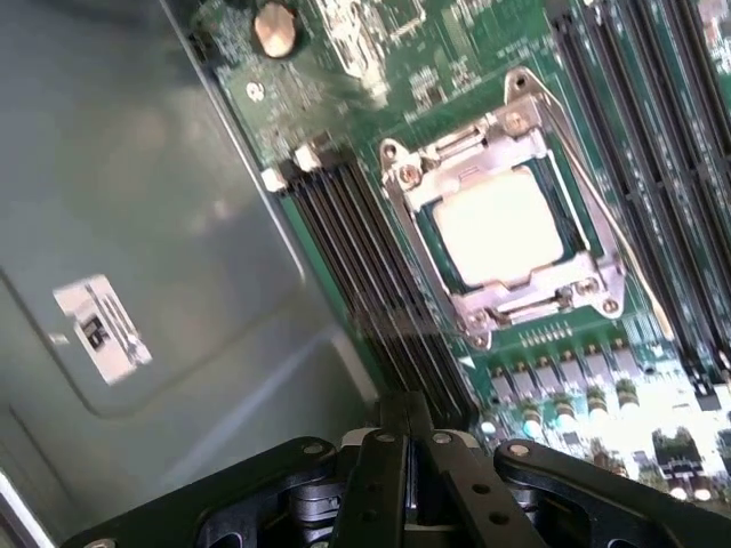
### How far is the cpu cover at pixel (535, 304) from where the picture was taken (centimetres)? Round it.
18 centimetres

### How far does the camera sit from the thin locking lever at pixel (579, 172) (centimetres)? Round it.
16 centimetres

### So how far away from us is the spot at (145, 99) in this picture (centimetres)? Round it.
17 centimetres

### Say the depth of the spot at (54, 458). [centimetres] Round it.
11 centimetres

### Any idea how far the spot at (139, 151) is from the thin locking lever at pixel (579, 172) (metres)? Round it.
0.16 metres

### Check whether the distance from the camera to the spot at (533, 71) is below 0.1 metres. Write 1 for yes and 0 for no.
0

